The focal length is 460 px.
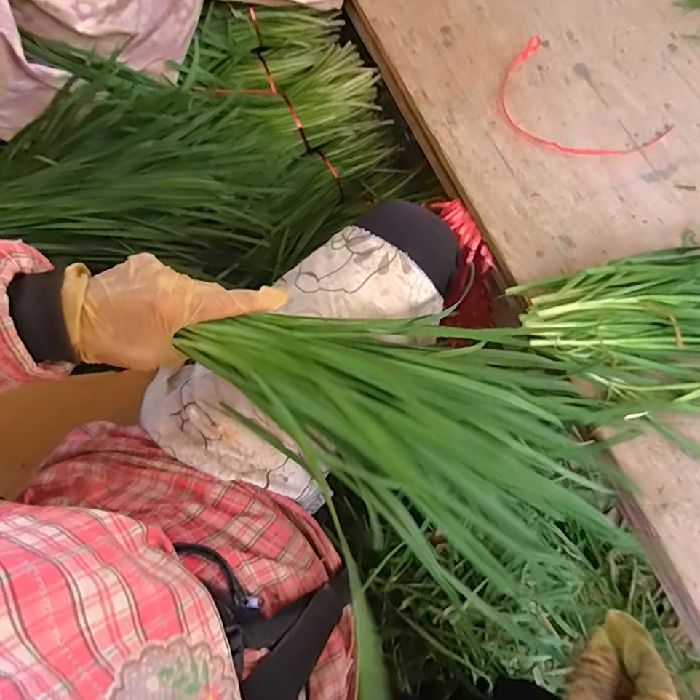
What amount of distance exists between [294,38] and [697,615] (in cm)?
75.3

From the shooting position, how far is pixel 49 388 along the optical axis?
1.741ft

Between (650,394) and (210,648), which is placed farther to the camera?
(650,394)

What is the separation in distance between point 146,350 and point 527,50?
1.758 feet

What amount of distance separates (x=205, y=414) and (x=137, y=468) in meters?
0.067

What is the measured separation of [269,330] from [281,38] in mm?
502

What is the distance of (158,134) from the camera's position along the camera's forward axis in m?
0.558

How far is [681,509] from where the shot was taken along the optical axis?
37.0 cm

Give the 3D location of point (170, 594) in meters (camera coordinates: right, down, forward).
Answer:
(-0.101, 0.137, 0.256)

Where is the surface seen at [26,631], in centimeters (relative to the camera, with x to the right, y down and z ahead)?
(-14.4, 12.5, 20.3)

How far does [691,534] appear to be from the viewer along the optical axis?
0.364 meters

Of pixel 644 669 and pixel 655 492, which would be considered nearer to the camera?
pixel 644 669

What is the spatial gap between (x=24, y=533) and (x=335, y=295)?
0.260 m

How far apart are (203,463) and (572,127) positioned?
510 millimetres

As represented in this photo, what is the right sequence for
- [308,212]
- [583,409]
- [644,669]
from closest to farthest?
[644,669], [583,409], [308,212]

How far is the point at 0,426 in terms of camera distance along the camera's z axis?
503 mm

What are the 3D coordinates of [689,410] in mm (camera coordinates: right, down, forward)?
(287, 51, 387)

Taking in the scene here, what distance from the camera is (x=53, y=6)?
1.470ft

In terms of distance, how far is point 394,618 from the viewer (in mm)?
460

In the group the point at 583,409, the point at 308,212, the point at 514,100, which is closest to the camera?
the point at 583,409

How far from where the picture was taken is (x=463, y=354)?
38.2 centimetres

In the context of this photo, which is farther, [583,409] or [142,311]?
[583,409]

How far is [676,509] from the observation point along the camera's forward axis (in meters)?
0.370
